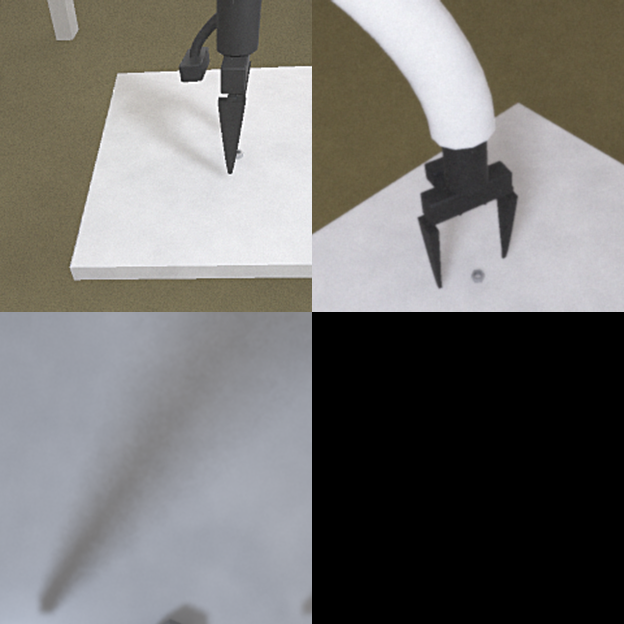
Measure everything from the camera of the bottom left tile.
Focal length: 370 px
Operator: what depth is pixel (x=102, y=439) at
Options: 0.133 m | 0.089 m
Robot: 0.133 m
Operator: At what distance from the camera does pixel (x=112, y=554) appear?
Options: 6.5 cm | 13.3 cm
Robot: 13.3 cm
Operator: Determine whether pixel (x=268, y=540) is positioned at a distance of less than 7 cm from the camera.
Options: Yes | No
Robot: No
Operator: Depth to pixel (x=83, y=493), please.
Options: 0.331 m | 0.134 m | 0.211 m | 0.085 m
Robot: 0.134 m
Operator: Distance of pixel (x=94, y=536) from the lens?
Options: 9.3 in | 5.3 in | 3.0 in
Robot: 5.3 in
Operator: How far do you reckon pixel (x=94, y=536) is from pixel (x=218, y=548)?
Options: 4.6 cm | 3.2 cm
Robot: 4.6 cm
